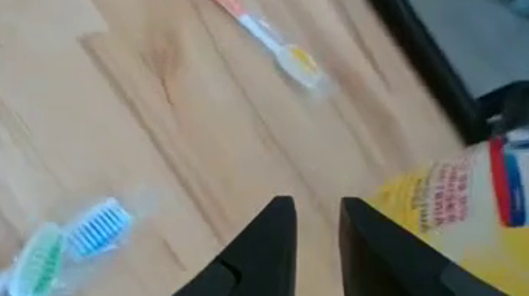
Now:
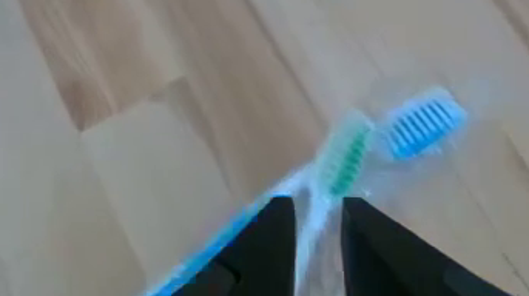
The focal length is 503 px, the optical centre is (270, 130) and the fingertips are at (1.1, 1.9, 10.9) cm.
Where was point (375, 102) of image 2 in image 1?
[61, 213]
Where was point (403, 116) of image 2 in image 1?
[85, 222]
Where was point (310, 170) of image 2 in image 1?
[10, 274]
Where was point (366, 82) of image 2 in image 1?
[52, 196]
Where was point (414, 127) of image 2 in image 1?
[94, 230]
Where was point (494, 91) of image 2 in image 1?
[149, 199]
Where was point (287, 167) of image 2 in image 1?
out of view
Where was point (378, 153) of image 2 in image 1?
[68, 254]
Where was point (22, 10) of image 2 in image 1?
out of view
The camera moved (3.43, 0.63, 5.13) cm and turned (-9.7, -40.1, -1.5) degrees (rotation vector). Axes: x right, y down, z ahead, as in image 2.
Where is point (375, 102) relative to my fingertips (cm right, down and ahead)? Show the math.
Match in image 1: (61, 213)
Lens distortion: small
Without the rotation = (61, 213) rotated by (9.7, 40.1, 1.5) degrees = (429, 122)
Disparity in x = 429 - 375 = 54 px
Pixels from centre = 429 - 270 = 159 px
Depth = (focal length * move right - pixels from centre * move ahead) / disparity = (503 * 3.43 - 159 * 5.13) / 54 = (1725.29 - 815.67) / 54 = 909.62 / 54 = 16.8 cm
Right of the camera = (x - centre x) * depth / focal length = (375 - 270) * 16.8 / 503 = 3.5 cm
Down from the camera = (y - centre y) * depth / focal length = (102 - 130) * 16.8 / 503 = -0.9 cm
From the fingertips = (right, down, depth) - fingertips = (3.5, -0.9, 16.8) - (1.1, 1.9, 10.9) = (2.4, -2.8, 5.9) cm
Between the fingers? no
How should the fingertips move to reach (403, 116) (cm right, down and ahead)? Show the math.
Match in image 1: (85, 222)
Lens distortion: small
Without the rotation = (85, 222) rotated by (9.7, 40.1, 1.5) degrees = (452, 132)
Disparity in x = 452 - 403 = 49 px
Pixels from centre = 452 - 270 = 182 px
Depth = (focal length * move right - pixels from centre * move ahead) / disparity = (503 * 3.43 - 182 * 5.13) / 49 = (1725.29 - 933.66) / 49 = 791.63 / 49 = 16.2 cm
Right of the camera = (x - centre x) * depth / focal length = (403 - 270) * 16.2 / 503 = 4.3 cm
Down from the camera = (y - centre y) * depth / focal length = (116 - 130) * 16.2 / 503 = -0.5 cm
From the fingertips = (right, down, depth) - fingertips = (4.3, -0.5, 16.2) - (1.1, 1.9, 10.9) = (3.2, -2.4, 5.3) cm
Between the fingers? no
